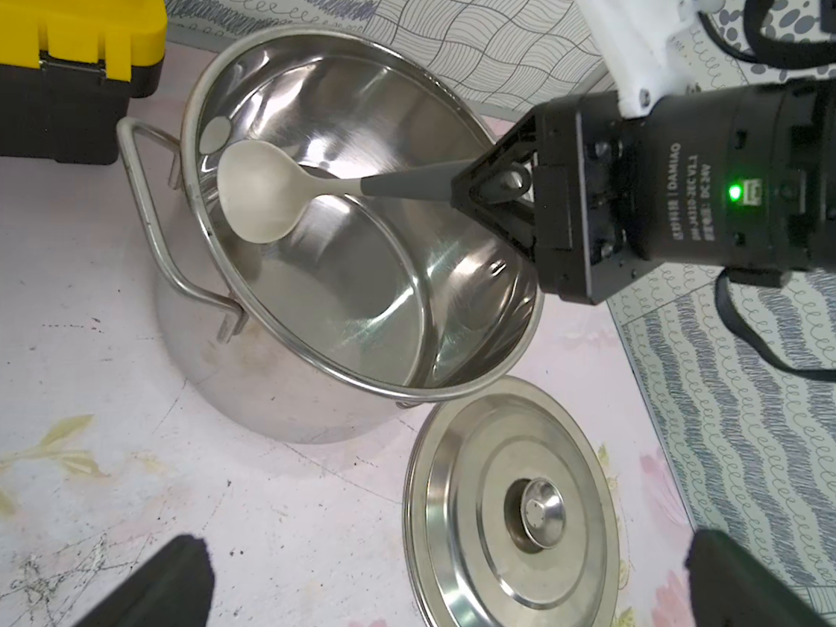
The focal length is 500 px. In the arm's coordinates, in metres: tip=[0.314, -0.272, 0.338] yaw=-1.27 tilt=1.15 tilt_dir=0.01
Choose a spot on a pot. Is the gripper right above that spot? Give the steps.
Pot: pixel (365, 317)
Where the gripper would land: (177, 618)
Offset right in the picture: about 0.101 m
Offset up in the picture: about 0.230 m
Picture right, in the arm's axes = (cos(yaw), sin(yaw)) = (cos(-1.27), sin(-1.27)) = (0.296, -0.955)
Picture up, in the arm's axes = (-sin(yaw), cos(yaw)) = (0.955, 0.296)
Move = offset right * picture right + offset up * picture up = 0.101 * (0.296, -0.955) + 0.230 * (0.955, 0.296) = (0.250, -0.028) m
Goal = tip + move = (0.314, -0.272) + (0.250, -0.028) = (0.564, -0.300) m
Length of the move = sqrt(0.250^2 + (-0.028)^2) = 0.252 m
Lined up (within 0.02 m)? 0.252 >= 0.02, so no
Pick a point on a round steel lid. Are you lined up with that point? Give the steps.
Round steel lid: pixel (510, 517)
Where the gripper would land: (177, 618)
Offset right in the picture: about 0.263 m
Offset up in the picture: about 0.079 m
Picture right, in the arm's axes = (cos(yaw), sin(yaw)) = (cos(-1.27), sin(-1.27)) = (0.296, -0.955)
Picture up, in the arm's axes = (-sin(yaw), cos(yaw)) = (0.955, 0.296)
Move = offset right * picture right + offset up * picture up = 0.263 * (0.296, -0.955) + 0.079 * (0.955, 0.296) = (0.153, -0.228) m
Goal = tip + move = (0.314, -0.272) + (0.153, -0.228) = (0.467, -0.500) m
Length of the move = sqrt(0.153^2 + (-0.228)^2) = 0.275 m
Lined up (within 0.02 m)? 0.275 >= 0.02, so no
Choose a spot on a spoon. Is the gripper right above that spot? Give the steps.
Spoon: pixel (266, 187)
Where the gripper would land: (177, 618)
Offset right in the picture: about -0.024 m, ignoring height (the point only appears right of the landing spot because of the viewpoint)
Offset up in the picture: about 0.262 m
Picture right, in the arm's axes = (cos(yaw), sin(yaw)) = (cos(-1.27), sin(-1.27)) = (0.296, -0.955)
Picture up, in the arm's axes = (-sin(yaw), cos(yaw)) = (0.955, 0.296)
Move = offset right * picture right + offset up * picture up = -0.024 * (0.296, -0.955) + 0.262 * (0.955, 0.296) = (0.243, 0.100) m
Goal = tip + move = (0.314, -0.272) + (0.243, 0.100) = (0.557, -0.172) m
Length of the move = sqrt(0.243^2 + 0.100^2) = 0.263 m
Lined up (within 0.02 m)? 0.263 >= 0.02, so no
